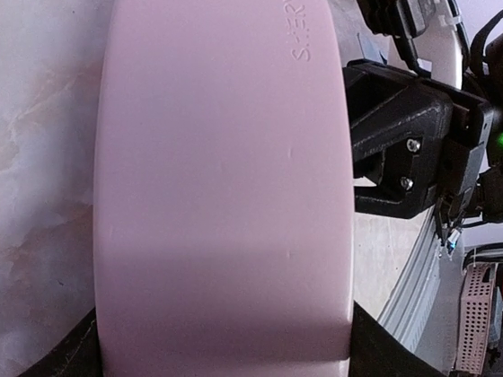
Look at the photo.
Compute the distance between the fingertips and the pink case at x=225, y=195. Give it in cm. 4.6 cm
